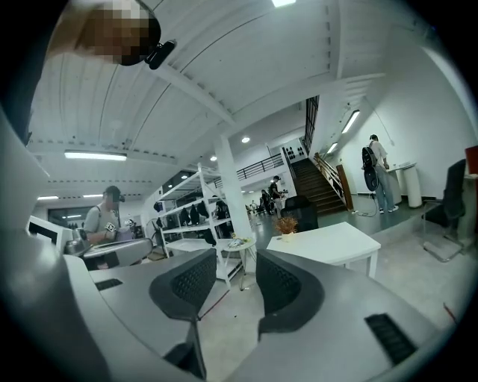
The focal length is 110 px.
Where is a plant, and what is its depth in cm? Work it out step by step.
Pixel: (286, 226)
Edges: (275, 225), (296, 225)
Span in the image = 296 − 275 = 21 px
Real span ≈ 17.8 cm
Distance = focal length × real span / span in the image = 110 × 17.8 / 21 = 93.2 cm
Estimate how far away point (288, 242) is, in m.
0.931
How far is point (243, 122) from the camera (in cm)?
178.6
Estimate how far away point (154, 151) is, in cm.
209.4
